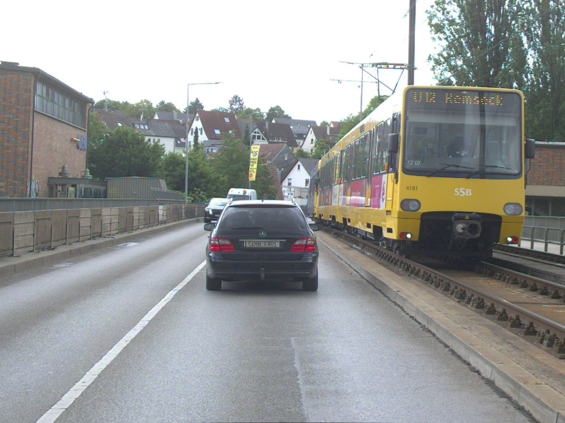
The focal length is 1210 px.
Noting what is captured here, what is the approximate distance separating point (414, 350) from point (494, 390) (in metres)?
2.61

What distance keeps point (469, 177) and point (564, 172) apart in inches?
1972

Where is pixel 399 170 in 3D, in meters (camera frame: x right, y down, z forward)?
(2.37, -0.84, 24.57)

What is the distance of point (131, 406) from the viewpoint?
9.03m

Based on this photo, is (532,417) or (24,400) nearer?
(532,417)

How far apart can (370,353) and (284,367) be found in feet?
4.79

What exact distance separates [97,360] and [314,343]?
2467 mm

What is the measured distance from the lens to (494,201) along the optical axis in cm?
2339

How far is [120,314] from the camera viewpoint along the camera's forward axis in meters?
15.7

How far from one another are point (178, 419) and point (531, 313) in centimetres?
838

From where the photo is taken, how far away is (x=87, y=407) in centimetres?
886

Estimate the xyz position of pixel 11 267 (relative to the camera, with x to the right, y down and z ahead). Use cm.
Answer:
(-493, 100, 2204)

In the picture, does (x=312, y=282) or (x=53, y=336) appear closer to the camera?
(x=53, y=336)

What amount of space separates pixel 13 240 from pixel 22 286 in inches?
133

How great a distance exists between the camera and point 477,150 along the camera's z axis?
24547 millimetres

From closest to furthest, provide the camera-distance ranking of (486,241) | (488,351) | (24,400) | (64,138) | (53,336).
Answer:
(24,400) < (488,351) < (53,336) < (486,241) < (64,138)

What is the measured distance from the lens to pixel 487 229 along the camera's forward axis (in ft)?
74.7

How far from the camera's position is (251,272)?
1793cm

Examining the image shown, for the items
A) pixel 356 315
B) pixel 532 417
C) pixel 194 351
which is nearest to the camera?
pixel 532 417

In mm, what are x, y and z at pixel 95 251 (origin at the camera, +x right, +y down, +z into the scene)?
(-4725, 1008, 30576)

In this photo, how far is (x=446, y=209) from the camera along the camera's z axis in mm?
23394

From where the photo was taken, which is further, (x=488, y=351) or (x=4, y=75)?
(x=4, y=75)

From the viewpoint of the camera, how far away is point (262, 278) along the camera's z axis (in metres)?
17.9
